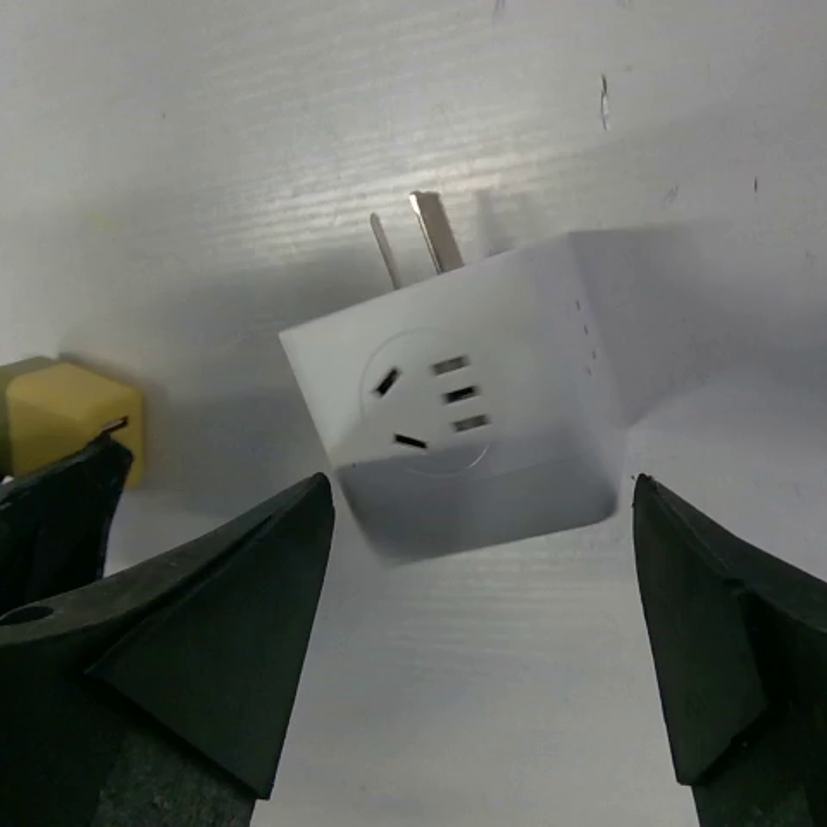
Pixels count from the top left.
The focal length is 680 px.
For the longest reach from an image edge to the yellow plug, should the arm enter from the right or left edge?
[a] right [b] left
Answer: a
Hauling the white cube socket adapter over to the yellow plug, which side of the white cube socket adapter is the leading side, right or left?
[a] right [b] left
Answer: b
With two side-by-side cameras at this spot, which would have the bigger pixel offset between views: the yellow plug or the white cube socket adapter?
[a] the white cube socket adapter [b] the yellow plug
Answer: a
To get the yellow plug sharp after focusing on the white cube socket adapter, would the focus have to move closer in?
[a] no [b] yes
Answer: a
